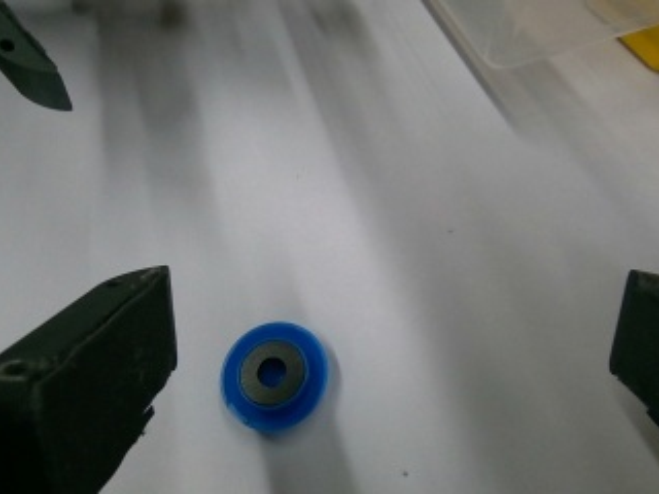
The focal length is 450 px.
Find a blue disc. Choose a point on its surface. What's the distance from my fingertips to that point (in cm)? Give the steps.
Where the fingertips would meet: at (382, 273), depth ≈ 11.2 cm
Blue disc: at (272, 375), depth ≈ 12.0 cm
Ahead = object depth - fingertip depth = 12.0 - 11.2 = 0.8 cm
Right of the fingertips ≈ -2.9 cm
Down from the fingertips ≈ 2.8 cm
Distance = √(ahead² + right² + down²) = √(0.8² + (-2.9)² + 2.8²) = 4.1 cm
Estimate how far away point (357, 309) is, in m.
0.135
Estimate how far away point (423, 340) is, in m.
0.128
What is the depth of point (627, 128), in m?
0.162
